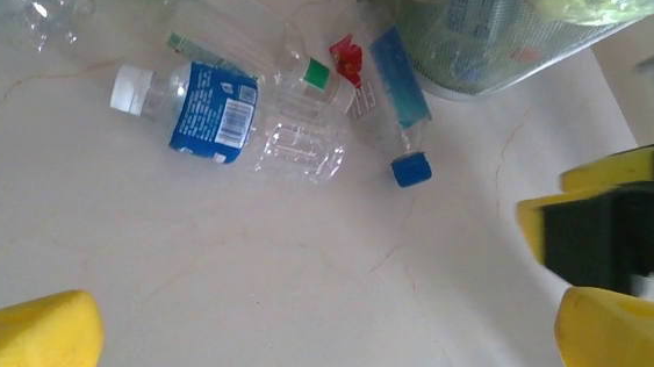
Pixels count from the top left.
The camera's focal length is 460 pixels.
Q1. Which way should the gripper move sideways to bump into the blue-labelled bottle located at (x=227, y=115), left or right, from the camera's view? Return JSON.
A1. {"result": "left"}

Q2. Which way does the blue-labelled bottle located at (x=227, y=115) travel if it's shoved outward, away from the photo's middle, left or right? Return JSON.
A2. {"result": "left"}

